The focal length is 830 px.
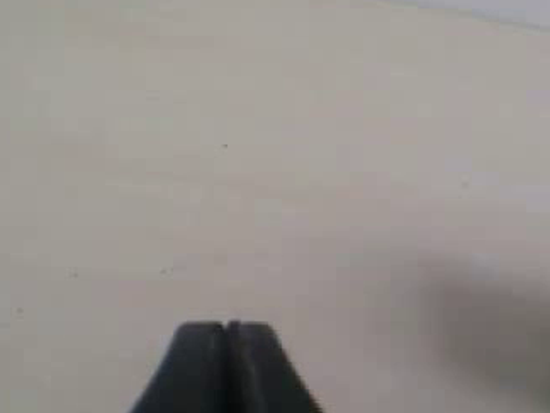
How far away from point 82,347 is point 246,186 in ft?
0.452

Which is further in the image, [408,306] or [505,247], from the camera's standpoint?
[505,247]

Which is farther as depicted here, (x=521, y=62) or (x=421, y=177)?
(x=521, y=62)

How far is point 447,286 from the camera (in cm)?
40.3

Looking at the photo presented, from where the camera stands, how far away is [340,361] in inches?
13.95

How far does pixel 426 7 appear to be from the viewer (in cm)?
66.4

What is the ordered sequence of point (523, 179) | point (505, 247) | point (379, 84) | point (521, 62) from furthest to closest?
point (521, 62), point (379, 84), point (523, 179), point (505, 247)

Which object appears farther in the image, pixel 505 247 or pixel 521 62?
pixel 521 62

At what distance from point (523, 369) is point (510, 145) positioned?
0.188 meters

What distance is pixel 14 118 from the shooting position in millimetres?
445

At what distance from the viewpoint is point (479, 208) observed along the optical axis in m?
0.459

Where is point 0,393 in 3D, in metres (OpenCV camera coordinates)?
(-0.102, 0.069, 0.310)

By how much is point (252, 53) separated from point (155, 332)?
0.258 m

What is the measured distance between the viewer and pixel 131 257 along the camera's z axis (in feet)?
1.243

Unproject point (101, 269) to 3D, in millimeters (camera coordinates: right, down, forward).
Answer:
(-77, 28, 369)

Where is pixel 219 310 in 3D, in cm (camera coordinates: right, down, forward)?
(-2.4, 4.5, 36.5)

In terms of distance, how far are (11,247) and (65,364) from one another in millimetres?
72

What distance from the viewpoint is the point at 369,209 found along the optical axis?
1.442 ft

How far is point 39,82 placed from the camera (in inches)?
18.77

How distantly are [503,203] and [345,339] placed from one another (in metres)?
0.152

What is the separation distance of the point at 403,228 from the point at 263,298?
3.76 inches

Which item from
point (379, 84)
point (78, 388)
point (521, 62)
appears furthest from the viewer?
point (521, 62)

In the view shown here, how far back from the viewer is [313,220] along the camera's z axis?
0.425m
